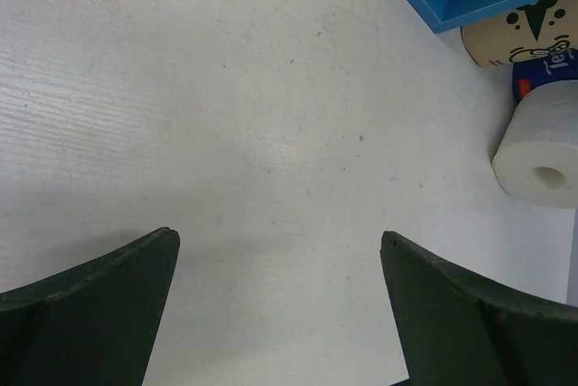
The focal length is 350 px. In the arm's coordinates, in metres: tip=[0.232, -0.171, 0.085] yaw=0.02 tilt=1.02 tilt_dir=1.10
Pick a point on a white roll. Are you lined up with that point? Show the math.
White roll: pixel (559, 154)
Where the gripper would land if lowered straight down: (205, 221)
Offset right in the image ~ 0.349 m
Offset up in the image ~ 0.056 m
Image right, in the arm's axes = (cos(yaw), sin(yaw)) = (cos(0.02), sin(0.02)) = (1.000, 0.020)
Image up, in the arm's axes = (-sin(yaw), cos(yaw)) = (-0.020, 1.000)
Move = offset right * image right + offset up * image up = 0.349 * (1.000, 0.020) + 0.056 * (-0.020, 1.000) = (0.348, 0.063) m
New position = tip + move = (0.232, -0.171) + (0.348, 0.063) = (0.580, -0.108) m
Length of the move = sqrt(0.348**2 + 0.063**2) = 0.354 m
Lined up (within 0.02 m)? 0.354 >= 0.02, so no
